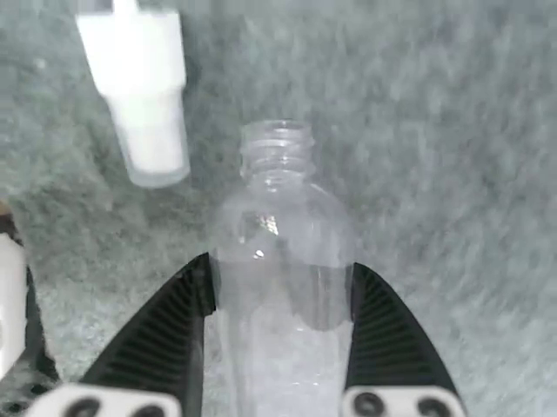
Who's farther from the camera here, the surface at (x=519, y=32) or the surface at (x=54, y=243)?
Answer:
That's the surface at (x=54, y=243).
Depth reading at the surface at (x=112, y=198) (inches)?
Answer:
It's roughly 5.7 inches from the lens.
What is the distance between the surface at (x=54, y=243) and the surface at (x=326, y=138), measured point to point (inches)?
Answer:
They're about 4.4 inches apart.
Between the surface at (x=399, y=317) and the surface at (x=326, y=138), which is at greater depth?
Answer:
Farther: the surface at (x=326, y=138)
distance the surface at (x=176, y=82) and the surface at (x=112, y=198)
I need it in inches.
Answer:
roughly 2.1 inches
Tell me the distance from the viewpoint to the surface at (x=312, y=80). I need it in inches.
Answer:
That's 5.1 inches.
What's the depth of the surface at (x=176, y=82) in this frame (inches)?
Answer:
Roughly 4.6 inches.
